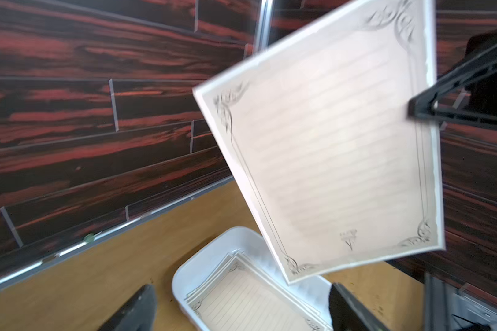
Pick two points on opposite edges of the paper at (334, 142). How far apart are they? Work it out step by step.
Actual size: about 25.0 cm
Opposite edges: (308, 25), (361, 264)
Size in pixels = sqrt((361 - 308)^2 + (264 - 25)^2) = 245 px
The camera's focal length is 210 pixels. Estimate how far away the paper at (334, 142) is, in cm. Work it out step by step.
Depth = focal length * actual size / size in pixels = 210 * 25.0 / 245 = 21.4 cm
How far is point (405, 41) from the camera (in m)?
0.17
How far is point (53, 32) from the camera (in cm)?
34.2
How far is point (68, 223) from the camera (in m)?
0.48
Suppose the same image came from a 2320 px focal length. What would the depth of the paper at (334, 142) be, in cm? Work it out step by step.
Depth = focal length * actual size / size in pixels = 2320 * 25.0 / 245 = 236.7 cm
